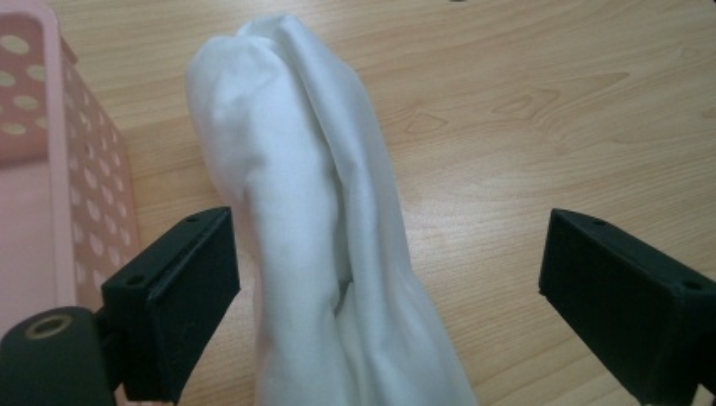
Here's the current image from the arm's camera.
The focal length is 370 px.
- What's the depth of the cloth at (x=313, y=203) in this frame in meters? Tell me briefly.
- Depth: 0.129 meters.
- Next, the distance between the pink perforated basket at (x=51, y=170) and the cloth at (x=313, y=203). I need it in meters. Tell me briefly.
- Straight line: 0.087 meters.
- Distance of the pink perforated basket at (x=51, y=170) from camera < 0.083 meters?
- Nope
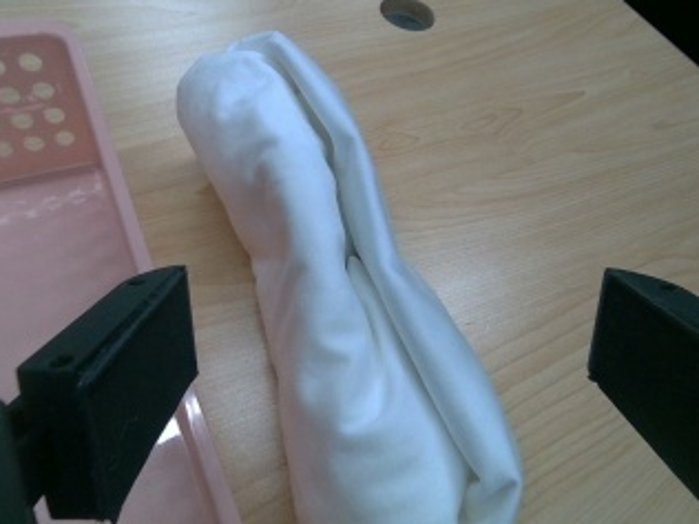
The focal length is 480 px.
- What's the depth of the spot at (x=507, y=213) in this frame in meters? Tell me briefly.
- Depth: 0.318 meters.
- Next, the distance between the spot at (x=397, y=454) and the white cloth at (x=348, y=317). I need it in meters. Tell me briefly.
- Straight line: 0.049 meters.
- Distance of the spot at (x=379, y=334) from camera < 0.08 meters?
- Nope
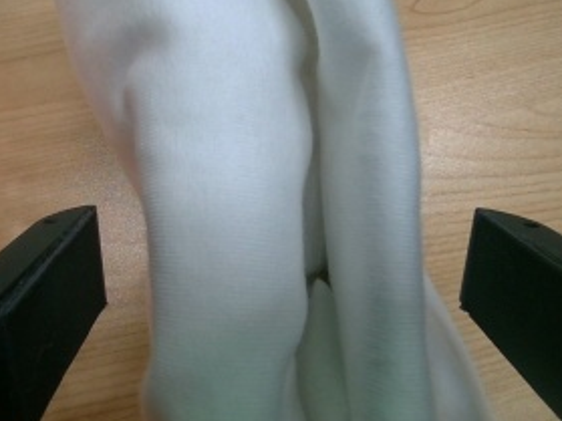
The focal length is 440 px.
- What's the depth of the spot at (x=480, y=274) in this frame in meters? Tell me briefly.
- Depth: 0.095 meters.
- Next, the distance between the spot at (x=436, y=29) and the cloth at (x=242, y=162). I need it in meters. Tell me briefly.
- Straight line: 0.141 meters.
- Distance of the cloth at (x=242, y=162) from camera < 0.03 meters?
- Nope
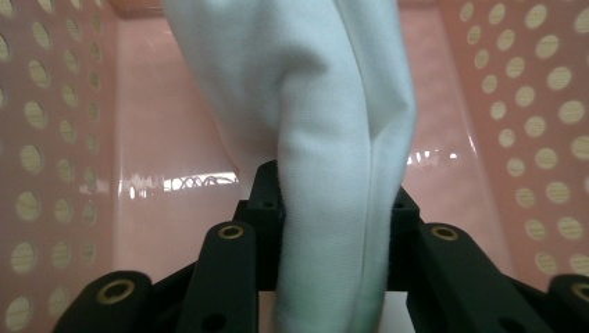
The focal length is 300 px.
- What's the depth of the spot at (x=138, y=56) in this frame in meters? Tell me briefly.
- Depth: 0.163 meters.
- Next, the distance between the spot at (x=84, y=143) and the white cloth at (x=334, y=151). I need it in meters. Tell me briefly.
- Straight line: 0.110 meters.
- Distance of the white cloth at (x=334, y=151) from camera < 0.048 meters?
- Nope
